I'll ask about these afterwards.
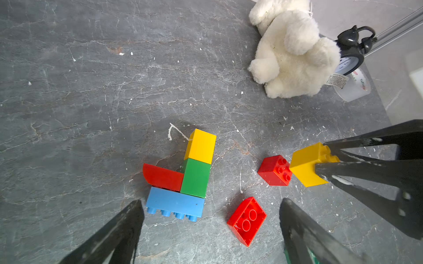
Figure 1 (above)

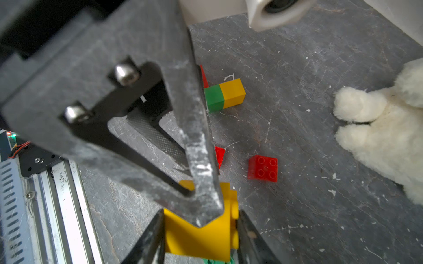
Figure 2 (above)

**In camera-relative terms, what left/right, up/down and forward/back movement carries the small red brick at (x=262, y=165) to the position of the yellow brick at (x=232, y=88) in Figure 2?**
3.3 cm left, 11.5 cm up and 4.5 cm forward

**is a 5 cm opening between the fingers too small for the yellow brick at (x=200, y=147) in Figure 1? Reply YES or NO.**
NO

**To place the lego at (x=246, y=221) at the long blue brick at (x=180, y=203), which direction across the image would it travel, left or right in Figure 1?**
left

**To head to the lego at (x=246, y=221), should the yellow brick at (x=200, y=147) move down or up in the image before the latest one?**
down

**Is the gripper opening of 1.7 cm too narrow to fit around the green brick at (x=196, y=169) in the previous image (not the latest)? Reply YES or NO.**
YES

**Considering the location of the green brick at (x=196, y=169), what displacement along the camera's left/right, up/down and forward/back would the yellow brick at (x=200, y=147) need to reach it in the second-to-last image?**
0.5 cm left, 2.4 cm down and 1.0 cm back

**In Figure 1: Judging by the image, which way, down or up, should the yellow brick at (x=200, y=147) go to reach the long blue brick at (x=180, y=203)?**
down

